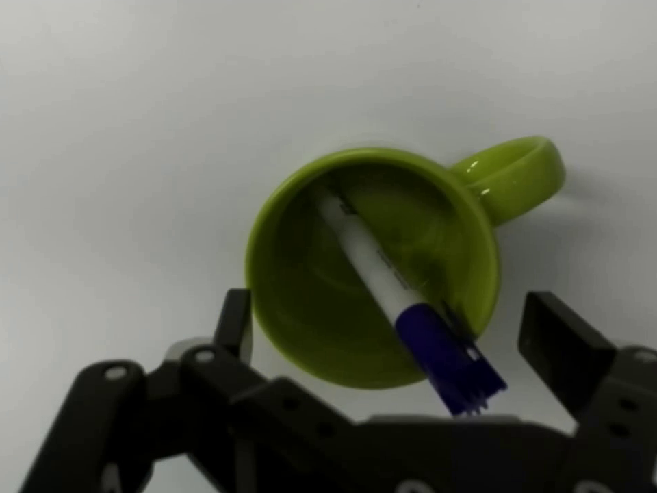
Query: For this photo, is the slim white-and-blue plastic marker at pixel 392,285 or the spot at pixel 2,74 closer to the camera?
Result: The slim white-and-blue plastic marker at pixel 392,285.
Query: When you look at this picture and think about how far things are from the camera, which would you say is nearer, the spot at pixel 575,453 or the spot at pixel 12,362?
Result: The spot at pixel 575,453.
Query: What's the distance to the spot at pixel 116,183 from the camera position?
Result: 26.6 centimeters.
